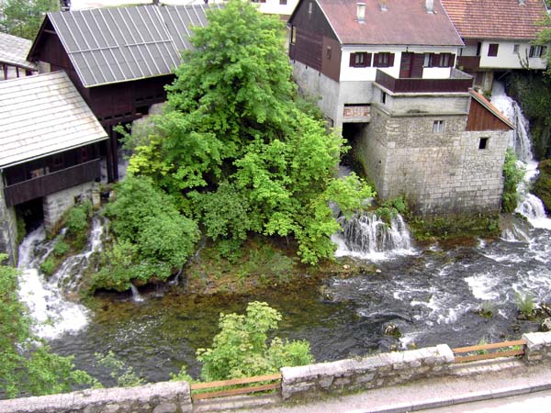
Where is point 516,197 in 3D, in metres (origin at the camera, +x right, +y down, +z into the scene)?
(14.13, -0.51, 35.34)

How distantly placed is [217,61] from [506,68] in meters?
22.4

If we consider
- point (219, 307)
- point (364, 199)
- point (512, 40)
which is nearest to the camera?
point (219, 307)

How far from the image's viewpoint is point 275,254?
94.6 feet

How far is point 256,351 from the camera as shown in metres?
15.4

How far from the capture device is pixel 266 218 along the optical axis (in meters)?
29.1

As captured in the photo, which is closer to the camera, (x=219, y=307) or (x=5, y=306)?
(x=5, y=306)

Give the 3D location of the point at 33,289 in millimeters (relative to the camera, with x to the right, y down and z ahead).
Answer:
(-10306, 3540, 25688)

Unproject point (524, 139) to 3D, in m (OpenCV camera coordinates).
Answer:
(16.23, -4.39, 39.25)

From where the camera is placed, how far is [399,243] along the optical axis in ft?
104

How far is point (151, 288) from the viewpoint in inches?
1046

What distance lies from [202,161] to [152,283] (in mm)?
6316

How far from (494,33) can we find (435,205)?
13.5m

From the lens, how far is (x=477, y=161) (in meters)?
33.7

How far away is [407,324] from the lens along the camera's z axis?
25281mm

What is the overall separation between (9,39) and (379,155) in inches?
919

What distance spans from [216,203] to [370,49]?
12.6 m

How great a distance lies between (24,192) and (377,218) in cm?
1725

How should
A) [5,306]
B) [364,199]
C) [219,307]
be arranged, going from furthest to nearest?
[364,199]
[219,307]
[5,306]

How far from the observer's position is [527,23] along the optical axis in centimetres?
3984

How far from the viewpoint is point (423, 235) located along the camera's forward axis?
32.9 m

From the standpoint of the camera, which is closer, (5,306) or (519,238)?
(5,306)
